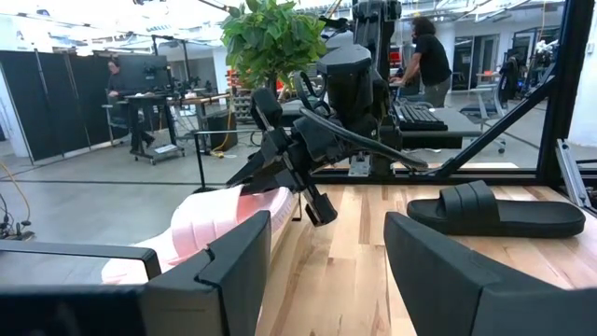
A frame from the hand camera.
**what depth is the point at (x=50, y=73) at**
13.0 ft

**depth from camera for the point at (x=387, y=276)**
1.3 ft

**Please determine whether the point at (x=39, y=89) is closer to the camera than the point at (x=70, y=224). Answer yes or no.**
no

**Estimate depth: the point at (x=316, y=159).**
1.1 ft

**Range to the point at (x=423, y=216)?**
1.8 ft

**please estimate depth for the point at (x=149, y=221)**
7.9 ft

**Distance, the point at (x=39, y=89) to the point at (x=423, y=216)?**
16.7 ft

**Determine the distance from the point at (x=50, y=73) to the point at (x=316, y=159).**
16.7 ft

